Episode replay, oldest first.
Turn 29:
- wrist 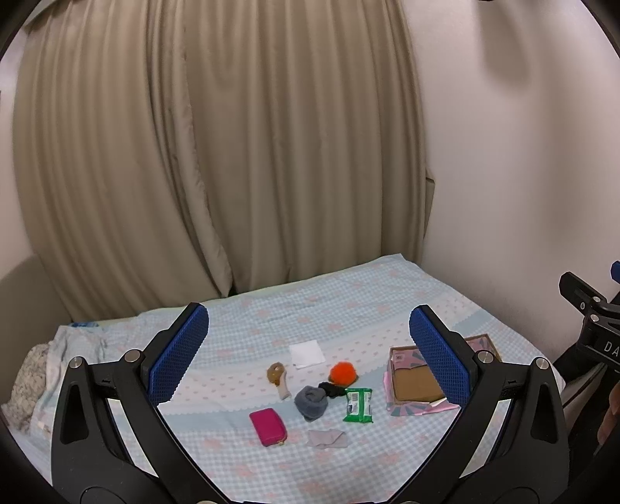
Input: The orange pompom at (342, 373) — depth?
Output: roughly 59.9cm
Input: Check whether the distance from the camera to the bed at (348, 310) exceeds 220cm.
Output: no
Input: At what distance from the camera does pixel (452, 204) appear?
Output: roughly 100.6cm
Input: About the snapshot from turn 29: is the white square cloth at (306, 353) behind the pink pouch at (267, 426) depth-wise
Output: yes
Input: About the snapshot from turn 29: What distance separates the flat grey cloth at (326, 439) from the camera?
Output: roughly 42.6cm
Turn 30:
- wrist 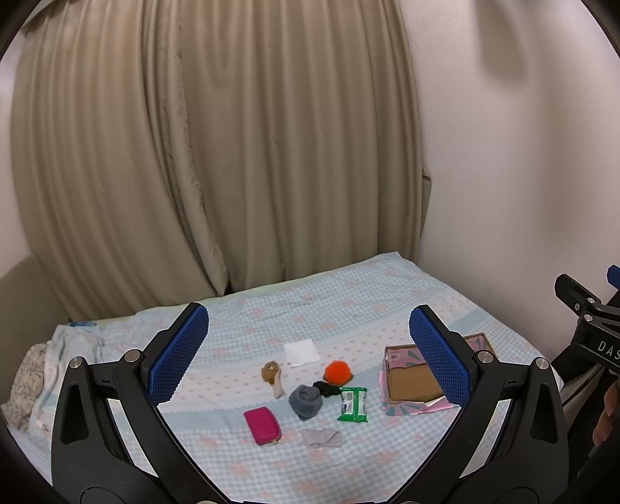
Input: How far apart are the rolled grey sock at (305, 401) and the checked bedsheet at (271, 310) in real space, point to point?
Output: roughly 47.0cm
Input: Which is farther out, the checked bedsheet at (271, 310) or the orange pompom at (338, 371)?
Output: the checked bedsheet
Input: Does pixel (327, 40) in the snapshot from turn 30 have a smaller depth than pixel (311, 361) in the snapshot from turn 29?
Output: no
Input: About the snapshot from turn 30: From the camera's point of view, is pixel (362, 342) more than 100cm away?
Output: no
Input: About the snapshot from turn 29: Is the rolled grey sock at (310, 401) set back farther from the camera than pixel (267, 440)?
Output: yes
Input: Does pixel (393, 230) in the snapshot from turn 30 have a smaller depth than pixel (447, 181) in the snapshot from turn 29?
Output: no
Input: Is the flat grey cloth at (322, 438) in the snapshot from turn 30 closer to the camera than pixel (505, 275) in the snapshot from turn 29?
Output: yes
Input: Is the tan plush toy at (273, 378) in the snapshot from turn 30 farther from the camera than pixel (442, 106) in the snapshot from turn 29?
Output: no
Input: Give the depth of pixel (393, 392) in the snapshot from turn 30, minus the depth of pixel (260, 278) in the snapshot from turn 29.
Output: -58.5cm
